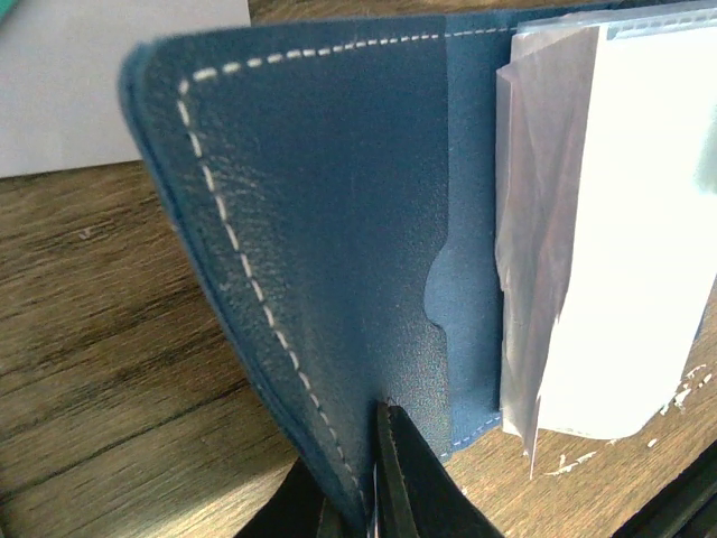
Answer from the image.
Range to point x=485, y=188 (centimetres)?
Its depth is about 9.1 cm.
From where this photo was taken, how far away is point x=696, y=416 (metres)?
Looks like 0.212 m.
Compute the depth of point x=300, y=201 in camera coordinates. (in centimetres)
It's 6.9 cm away.
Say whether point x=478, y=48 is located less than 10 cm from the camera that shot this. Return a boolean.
True
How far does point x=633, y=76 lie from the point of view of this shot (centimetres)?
It's about 7.8 cm away.
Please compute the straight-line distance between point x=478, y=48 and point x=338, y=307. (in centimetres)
Straight line: 5.4 cm.
